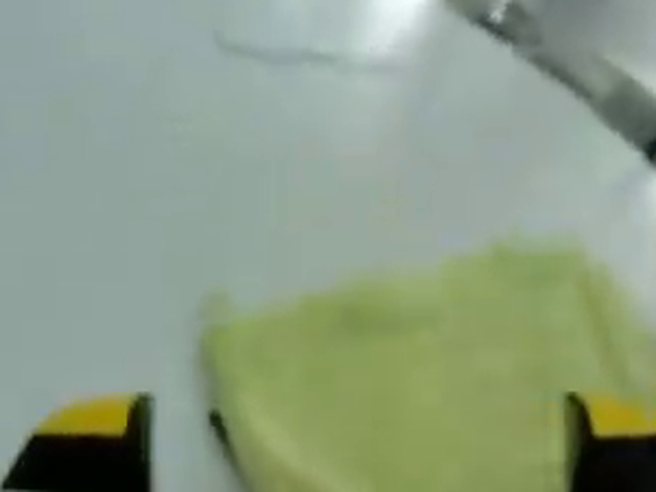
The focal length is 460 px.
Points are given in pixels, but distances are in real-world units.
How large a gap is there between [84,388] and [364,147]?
12.20 inches

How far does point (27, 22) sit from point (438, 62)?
584 mm

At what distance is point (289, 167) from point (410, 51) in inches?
16.72

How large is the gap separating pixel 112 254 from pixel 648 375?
380 mm

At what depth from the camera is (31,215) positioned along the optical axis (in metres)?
0.238

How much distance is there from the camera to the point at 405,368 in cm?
24.5

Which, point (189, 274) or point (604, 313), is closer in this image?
point (189, 274)

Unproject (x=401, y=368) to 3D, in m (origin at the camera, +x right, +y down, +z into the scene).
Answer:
(0.039, 0.067, 0.245)

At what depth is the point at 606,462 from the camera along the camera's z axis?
0.243 ft

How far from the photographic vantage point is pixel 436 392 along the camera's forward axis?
0.240 meters

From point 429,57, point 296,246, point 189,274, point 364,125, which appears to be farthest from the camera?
point 429,57

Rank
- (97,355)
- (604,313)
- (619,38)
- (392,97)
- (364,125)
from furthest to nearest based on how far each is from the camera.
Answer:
1. (619,38)
2. (392,97)
3. (364,125)
4. (604,313)
5. (97,355)

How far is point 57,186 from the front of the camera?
0.260m

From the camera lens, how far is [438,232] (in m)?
0.357

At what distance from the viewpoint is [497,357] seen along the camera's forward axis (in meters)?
0.271

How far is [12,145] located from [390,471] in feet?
1.020

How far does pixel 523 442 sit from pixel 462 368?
5.8 cm

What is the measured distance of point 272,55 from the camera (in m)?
0.493

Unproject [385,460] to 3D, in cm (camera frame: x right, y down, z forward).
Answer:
(2.6, 10.1, 20.2)

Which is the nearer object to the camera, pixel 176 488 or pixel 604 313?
pixel 176 488

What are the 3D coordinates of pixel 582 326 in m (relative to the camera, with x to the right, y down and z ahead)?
(0.193, 0.066, 0.315)

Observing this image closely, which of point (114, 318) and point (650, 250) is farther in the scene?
point (650, 250)

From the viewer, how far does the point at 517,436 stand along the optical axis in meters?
0.230
